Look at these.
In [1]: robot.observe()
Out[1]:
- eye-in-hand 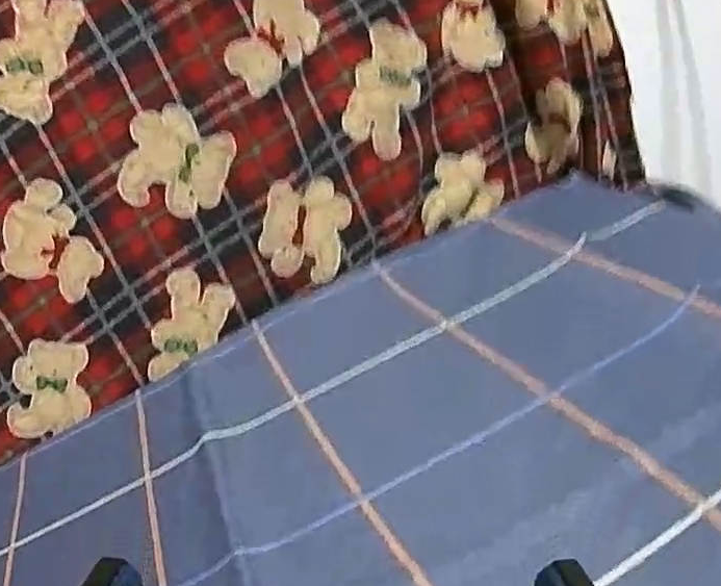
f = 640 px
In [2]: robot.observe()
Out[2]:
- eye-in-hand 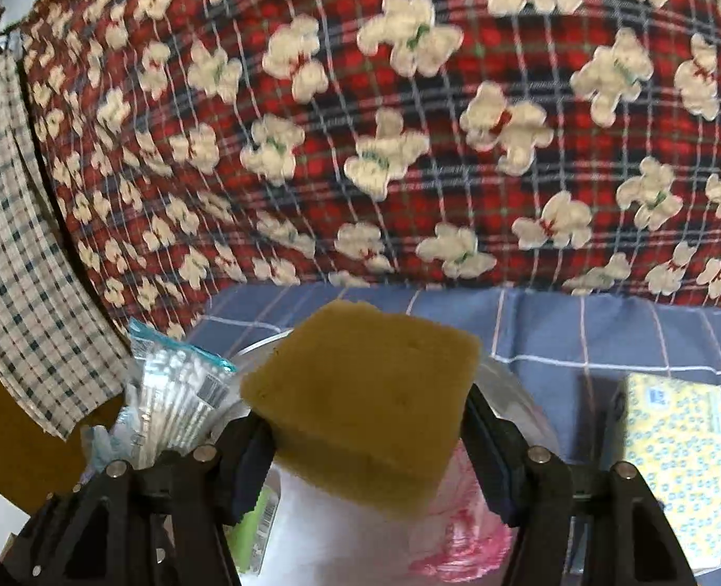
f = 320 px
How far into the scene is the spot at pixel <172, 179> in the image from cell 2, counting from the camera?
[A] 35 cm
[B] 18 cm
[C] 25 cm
A
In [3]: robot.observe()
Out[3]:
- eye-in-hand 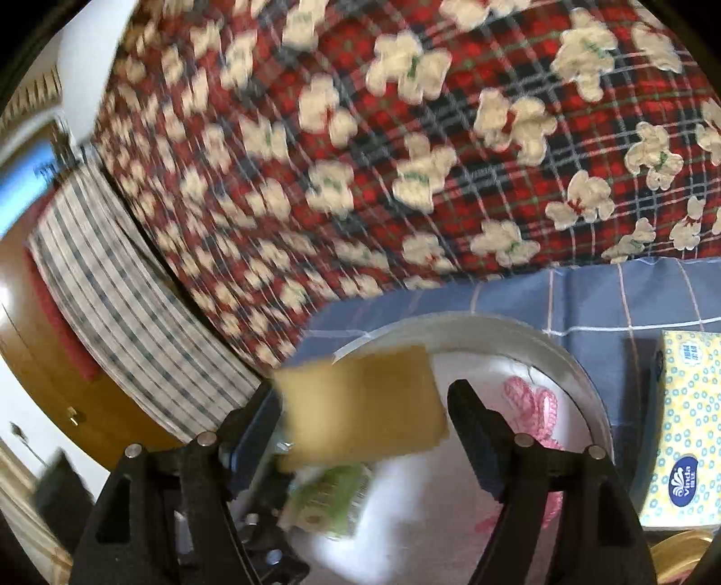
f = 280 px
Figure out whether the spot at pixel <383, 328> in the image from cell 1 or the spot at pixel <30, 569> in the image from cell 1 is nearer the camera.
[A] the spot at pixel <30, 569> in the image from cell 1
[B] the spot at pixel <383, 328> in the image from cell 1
A
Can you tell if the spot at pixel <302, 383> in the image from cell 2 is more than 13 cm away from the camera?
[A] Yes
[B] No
B
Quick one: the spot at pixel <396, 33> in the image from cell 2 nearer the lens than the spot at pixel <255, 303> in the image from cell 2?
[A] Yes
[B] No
A
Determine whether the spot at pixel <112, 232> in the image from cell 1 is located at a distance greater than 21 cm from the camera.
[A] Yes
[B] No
A
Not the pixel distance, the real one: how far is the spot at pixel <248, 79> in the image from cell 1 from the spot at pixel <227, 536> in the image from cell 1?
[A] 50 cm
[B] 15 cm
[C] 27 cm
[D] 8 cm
C
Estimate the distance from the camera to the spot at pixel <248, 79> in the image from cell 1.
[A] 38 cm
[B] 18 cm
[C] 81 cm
A
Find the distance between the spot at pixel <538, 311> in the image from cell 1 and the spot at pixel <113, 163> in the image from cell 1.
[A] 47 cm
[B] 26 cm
B
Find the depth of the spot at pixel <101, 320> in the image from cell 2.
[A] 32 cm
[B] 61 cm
B
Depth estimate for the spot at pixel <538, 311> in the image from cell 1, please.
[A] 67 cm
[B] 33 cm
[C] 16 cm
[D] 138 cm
B
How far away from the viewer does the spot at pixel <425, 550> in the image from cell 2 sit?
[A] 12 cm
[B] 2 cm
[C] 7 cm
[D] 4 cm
A
